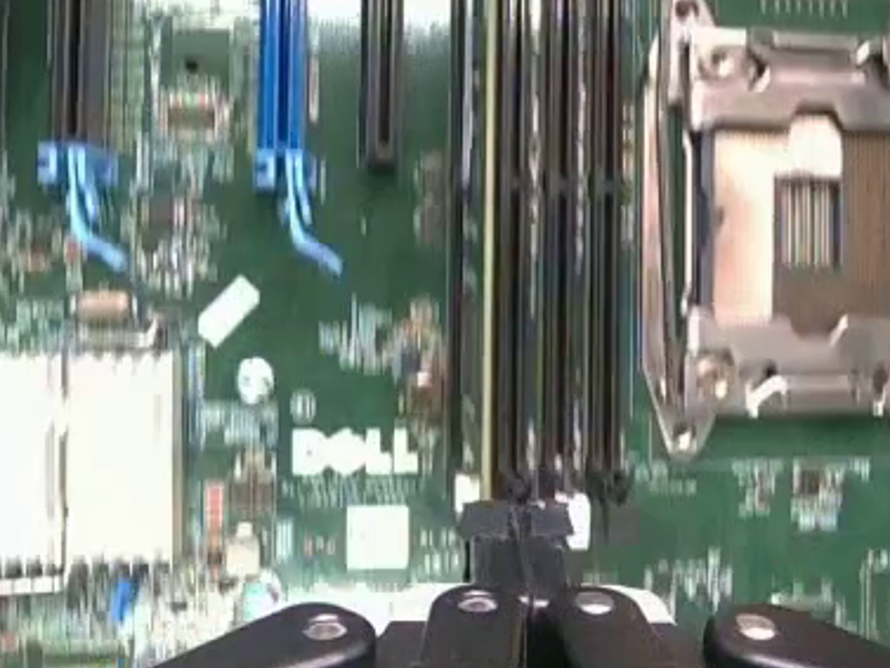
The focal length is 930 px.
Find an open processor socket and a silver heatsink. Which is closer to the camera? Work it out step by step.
Open processor socket: pixel (803, 225), depth ≈ 20.7 cm
Silver heatsink: pixel (57, 466), depth ≈ 17.8 cm
Comparison: 17.8 < 20.7
Answer: silver heatsink
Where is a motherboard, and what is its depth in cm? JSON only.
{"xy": [326, 359], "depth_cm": 19.6}
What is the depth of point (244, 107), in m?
0.195
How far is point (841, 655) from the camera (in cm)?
9.6
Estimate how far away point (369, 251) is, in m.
0.197
